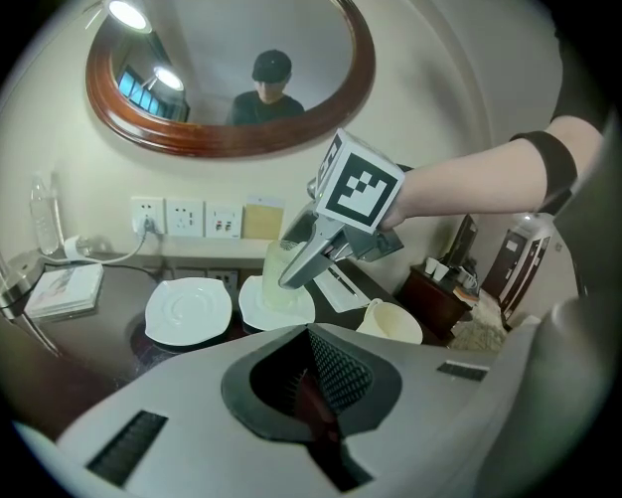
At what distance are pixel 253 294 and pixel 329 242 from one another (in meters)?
0.196

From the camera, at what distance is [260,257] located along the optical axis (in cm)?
42.5

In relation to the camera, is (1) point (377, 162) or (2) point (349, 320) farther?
(2) point (349, 320)

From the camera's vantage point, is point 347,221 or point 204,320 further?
point 204,320

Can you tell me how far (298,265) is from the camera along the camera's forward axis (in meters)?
0.176

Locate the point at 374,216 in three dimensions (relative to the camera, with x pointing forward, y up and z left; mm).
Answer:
(135, 31, -60)

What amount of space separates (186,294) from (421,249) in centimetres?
127.6

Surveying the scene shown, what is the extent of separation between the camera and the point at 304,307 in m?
0.279

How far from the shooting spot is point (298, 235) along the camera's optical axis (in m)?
0.252

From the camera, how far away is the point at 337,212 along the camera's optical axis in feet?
0.434

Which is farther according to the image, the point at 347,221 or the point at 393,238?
the point at 393,238

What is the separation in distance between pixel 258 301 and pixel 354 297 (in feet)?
0.749

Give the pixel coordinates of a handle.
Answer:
(370, 305)

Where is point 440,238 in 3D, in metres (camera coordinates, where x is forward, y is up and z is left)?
(1.089, 0.094, -1.138)

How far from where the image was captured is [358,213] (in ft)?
0.438

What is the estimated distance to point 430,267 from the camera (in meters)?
0.887

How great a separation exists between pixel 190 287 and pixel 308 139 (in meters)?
0.413

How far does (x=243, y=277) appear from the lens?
0.323m
